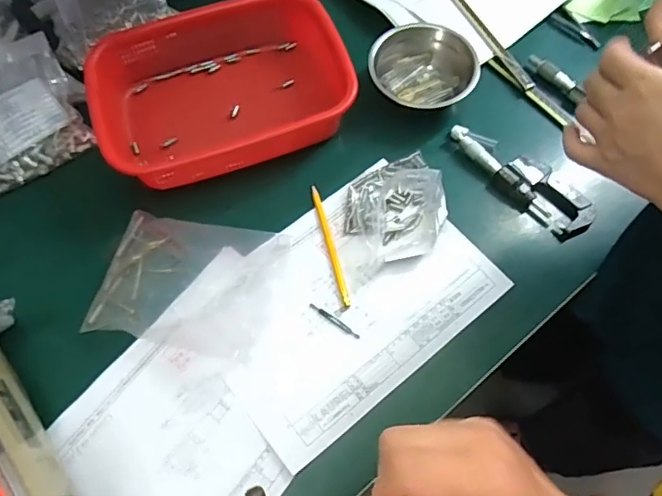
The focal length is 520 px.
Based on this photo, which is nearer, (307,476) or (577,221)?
(307,476)

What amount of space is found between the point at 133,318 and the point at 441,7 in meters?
0.531

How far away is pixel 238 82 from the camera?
0.648 meters

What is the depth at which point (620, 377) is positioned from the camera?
0.595m

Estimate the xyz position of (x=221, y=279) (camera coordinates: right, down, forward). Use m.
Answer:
(-0.115, 0.034, 0.552)

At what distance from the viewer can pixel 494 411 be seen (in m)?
1.023

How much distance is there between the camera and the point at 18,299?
0.557m

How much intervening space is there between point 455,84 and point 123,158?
39.0 cm

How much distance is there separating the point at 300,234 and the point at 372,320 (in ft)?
0.413

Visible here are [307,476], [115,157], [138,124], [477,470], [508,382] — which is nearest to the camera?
[477,470]

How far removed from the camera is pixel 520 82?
639 millimetres

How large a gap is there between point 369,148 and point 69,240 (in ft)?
1.214

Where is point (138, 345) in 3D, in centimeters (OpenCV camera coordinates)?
(-19.5, 9.9, 52.8)

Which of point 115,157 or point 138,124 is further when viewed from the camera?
point 138,124

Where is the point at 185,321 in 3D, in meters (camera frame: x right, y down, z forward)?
(-0.149, 0.075, 0.535)

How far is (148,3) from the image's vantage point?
0.661m

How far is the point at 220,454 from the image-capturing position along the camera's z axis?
491 mm

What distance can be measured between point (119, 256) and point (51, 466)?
211 millimetres

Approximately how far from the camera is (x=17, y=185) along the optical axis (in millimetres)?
599

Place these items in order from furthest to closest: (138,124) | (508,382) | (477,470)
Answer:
(508,382) → (138,124) → (477,470)

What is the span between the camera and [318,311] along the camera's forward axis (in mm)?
545

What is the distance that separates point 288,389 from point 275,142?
27.4 centimetres

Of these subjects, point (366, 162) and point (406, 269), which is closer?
point (406, 269)
